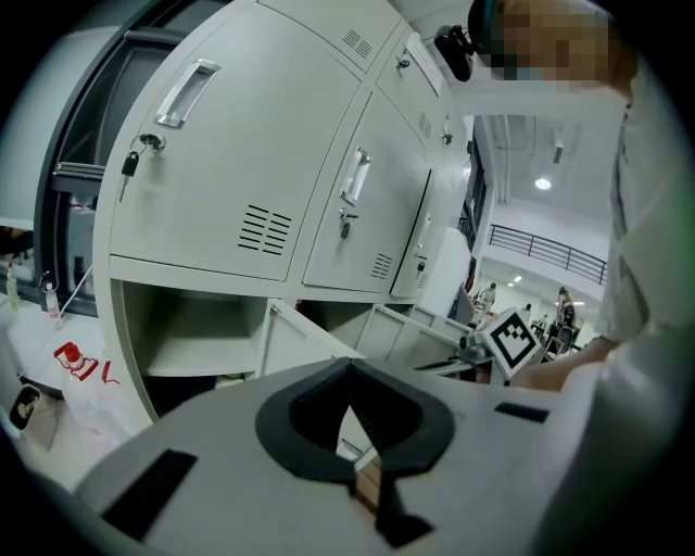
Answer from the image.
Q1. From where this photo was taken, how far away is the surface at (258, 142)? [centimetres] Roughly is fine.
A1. Around 16 cm.

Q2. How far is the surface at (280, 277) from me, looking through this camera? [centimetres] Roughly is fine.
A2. Around 25 cm.

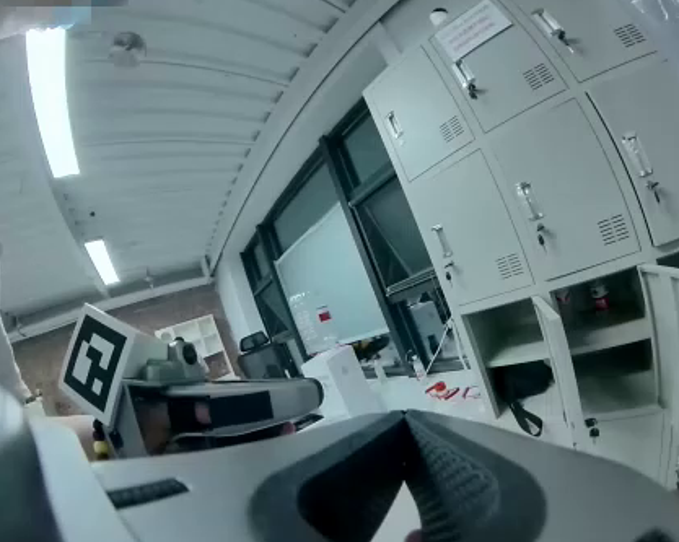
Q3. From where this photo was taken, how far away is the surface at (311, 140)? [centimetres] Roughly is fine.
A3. Around 224 cm.

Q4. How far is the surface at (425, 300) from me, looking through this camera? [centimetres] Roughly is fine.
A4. Around 183 cm.

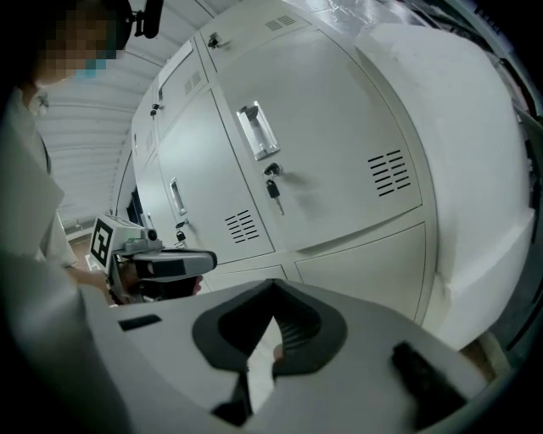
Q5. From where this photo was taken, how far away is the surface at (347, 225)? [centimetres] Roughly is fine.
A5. Around 19 cm.

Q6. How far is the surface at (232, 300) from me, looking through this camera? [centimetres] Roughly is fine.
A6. Around 7 cm.

